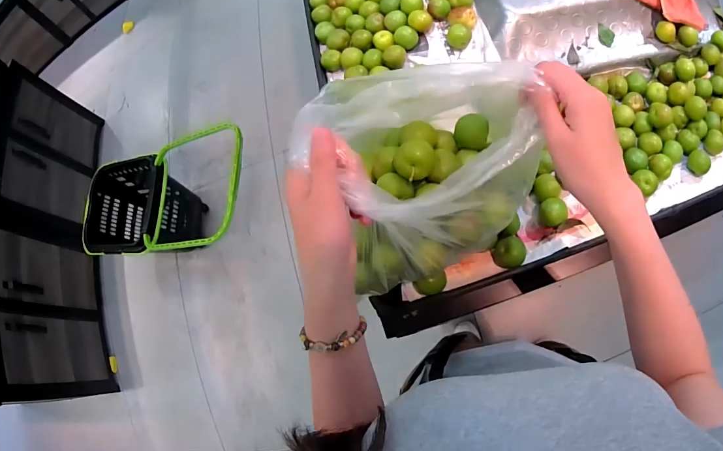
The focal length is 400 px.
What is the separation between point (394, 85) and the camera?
31.3 centimetres

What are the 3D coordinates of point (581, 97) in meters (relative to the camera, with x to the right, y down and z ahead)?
(0.154, -0.094, 0.247)

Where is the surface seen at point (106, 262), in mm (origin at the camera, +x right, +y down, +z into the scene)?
(-1490, 211, 1965)

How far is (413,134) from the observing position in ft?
1.273

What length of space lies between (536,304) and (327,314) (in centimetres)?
127.4

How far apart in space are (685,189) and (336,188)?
19.21 inches

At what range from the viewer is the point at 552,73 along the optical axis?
258 millimetres

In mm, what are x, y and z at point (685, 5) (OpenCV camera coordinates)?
(508, -374, 423)

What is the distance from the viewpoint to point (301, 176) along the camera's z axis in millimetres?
285

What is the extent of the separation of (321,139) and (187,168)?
2.005 m

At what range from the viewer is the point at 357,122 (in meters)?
0.332

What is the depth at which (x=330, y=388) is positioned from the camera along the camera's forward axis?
326 mm

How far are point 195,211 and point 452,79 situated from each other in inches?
63.93

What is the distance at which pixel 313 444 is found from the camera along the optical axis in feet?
0.699

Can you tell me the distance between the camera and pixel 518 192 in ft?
1.211

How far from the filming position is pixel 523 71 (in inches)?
10.51
